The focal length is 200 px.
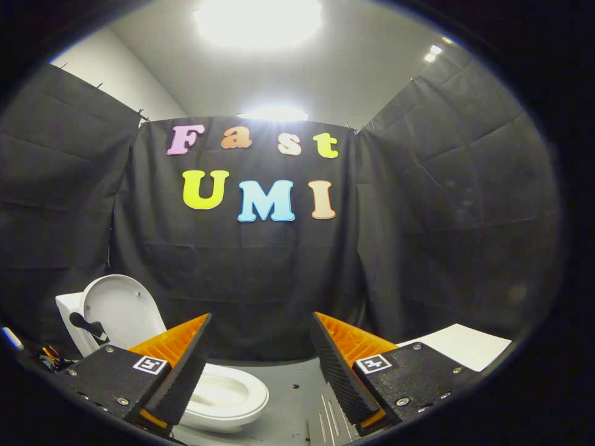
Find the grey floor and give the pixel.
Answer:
(299, 390)

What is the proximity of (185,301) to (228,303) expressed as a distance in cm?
27.9

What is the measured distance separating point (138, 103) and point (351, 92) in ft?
8.684

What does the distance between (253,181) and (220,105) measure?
2.184m

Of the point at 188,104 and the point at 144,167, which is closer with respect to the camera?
the point at 144,167

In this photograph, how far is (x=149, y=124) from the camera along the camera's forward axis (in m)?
1.185

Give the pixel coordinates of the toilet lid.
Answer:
(123, 310)

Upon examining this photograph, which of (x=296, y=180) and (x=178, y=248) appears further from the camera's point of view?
(x=296, y=180)

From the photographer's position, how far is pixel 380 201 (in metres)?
1.197

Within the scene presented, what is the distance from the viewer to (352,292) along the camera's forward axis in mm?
1182

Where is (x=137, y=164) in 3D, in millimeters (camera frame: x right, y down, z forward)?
(-1169, -522, 1068)

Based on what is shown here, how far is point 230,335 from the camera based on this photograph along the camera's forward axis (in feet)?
3.373

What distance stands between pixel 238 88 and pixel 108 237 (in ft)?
8.402

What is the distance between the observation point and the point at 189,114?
2.437 metres

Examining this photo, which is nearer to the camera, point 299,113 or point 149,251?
point 149,251

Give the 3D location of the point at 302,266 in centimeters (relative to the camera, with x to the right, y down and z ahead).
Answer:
(3.4, 31.0, 121.9)

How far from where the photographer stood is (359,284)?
3.888ft

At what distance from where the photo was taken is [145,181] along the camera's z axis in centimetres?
107.7

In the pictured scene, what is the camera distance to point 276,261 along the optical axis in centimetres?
119.7
